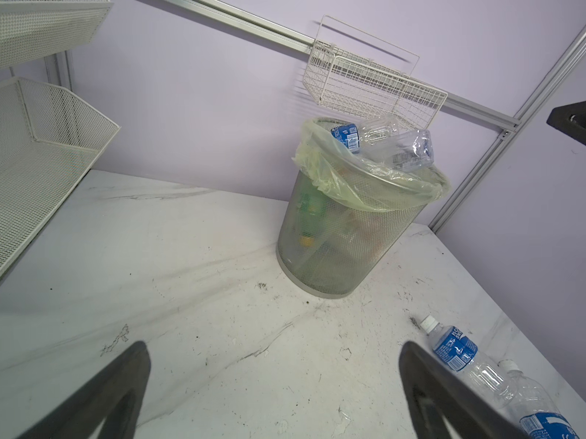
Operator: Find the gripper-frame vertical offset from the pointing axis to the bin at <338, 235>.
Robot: down: 13.6 centimetres
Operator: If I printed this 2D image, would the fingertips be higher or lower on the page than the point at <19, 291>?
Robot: lower
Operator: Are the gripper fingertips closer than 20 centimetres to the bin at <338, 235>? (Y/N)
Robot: N
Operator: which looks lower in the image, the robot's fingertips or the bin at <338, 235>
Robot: the robot's fingertips
